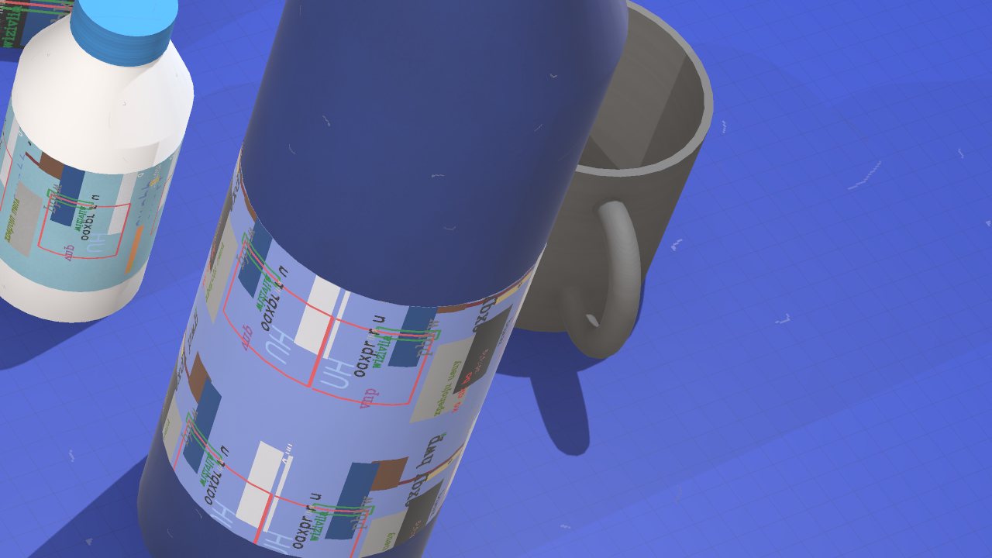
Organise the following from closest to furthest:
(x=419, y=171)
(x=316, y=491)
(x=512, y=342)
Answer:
(x=419, y=171) → (x=316, y=491) → (x=512, y=342)

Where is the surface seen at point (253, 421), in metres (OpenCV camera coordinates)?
(-0.068, 0.040, 1.117)

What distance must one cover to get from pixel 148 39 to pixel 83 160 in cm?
4.5

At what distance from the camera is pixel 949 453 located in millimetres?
1297

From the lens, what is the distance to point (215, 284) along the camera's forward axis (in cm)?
111.0

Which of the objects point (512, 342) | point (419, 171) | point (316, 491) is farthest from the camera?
point (512, 342)

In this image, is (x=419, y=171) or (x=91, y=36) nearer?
(x=419, y=171)

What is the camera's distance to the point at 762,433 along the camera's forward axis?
128.2cm

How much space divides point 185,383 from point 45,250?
95mm

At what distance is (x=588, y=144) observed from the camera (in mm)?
1329

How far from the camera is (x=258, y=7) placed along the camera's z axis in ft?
4.429

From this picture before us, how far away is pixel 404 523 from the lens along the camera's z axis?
1154mm

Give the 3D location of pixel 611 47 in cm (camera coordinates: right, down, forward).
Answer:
(3.0, -6.0, 103.3)

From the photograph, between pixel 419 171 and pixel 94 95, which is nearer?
pixel 419 171

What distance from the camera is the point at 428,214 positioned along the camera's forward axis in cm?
104.1

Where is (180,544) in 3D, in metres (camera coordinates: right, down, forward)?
(-0.093, 0.078, 1.170)

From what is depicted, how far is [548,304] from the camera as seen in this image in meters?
1.276

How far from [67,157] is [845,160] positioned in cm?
31.2

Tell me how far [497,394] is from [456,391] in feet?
0.507

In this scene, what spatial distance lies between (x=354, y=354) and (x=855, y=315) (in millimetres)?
290

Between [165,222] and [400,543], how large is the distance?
0.549 feet

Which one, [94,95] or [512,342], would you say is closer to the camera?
[94,95]

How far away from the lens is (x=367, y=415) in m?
1.103
